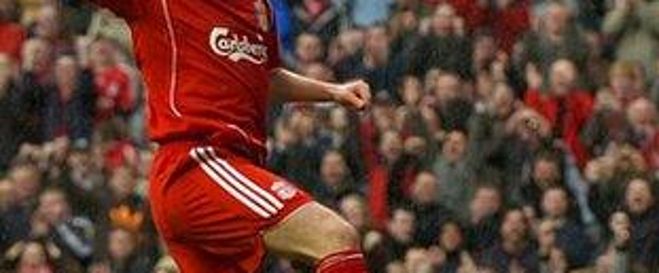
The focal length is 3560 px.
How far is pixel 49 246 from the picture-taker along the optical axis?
22.5m

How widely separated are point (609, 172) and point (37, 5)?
272 inches

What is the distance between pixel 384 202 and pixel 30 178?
2.46m

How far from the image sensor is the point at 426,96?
903 inches

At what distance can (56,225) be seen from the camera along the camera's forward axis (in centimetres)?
2271

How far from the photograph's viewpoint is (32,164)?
77.3 ft

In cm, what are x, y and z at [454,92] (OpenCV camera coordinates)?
(80, -28, 2279)

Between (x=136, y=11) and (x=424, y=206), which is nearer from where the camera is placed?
(x=136, y=11)

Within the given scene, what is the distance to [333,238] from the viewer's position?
12.3m

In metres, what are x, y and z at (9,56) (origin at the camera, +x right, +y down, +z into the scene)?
(-2.27, -0.57, 25.24)

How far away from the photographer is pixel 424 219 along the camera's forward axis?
21900 mm

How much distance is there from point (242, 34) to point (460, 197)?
9654mm

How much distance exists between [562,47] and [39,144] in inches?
148

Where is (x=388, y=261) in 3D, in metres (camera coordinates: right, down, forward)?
(0.36, 0.75, 21.47)

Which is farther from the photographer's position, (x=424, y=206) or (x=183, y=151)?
(x=424, y=206)

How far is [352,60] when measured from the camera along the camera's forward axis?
23.8 metres

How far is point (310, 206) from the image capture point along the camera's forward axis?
12.4 meters

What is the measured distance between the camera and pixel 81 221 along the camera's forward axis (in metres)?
22.9

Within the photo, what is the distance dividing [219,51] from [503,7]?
11.7 meters

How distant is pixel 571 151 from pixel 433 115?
0.91 m
